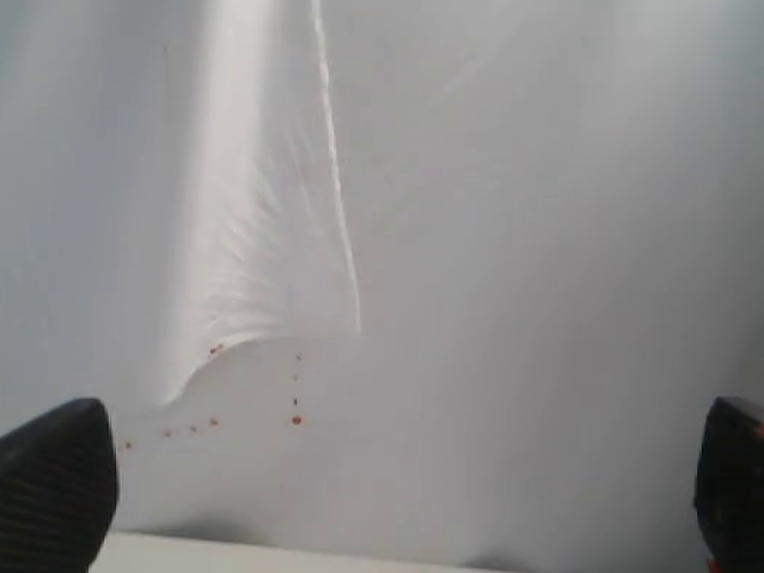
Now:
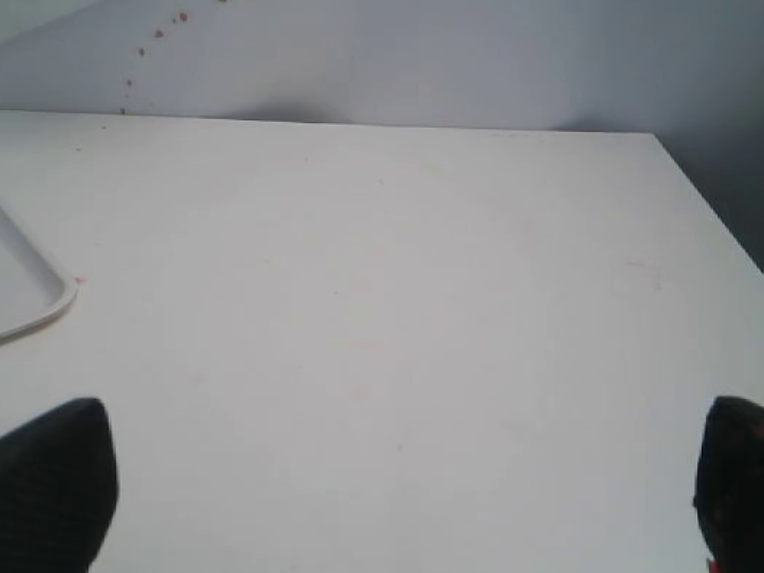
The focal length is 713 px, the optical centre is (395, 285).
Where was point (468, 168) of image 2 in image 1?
out of view
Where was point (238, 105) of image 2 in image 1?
[166, 521]
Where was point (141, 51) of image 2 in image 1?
hidden
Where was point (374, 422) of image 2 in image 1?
out of view
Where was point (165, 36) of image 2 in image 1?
hidden
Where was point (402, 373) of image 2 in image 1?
out of view
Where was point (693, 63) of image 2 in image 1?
[583, 516]
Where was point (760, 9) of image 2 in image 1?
[635, 480]
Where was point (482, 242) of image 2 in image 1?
out of view
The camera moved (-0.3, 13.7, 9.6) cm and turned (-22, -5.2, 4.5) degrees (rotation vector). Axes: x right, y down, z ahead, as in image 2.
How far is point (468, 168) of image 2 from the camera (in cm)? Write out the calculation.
Same point in image 1: out of view, so can't triangulate
Estimated depth ≈ 63.6 cm
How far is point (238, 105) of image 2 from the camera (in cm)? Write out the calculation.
Same point in image 1: (166, 521)
Lens distortion: small
Corrected for the turn = (166, 521) rotated by (22, 5.2, -4.5) degrees = (253, 250)
Shift in y = 250 - 105 = 145 px
Pixels from centre = 250 - 285 = -35 px
Depth = (focal length · move down - pixels from centre · move ahead) / shift = (713 · 13.7 - (-35) · 9.6) / 145 = (9768.1 - (-336)) / 145 = 10104.1 / 145 = 69.7 cm
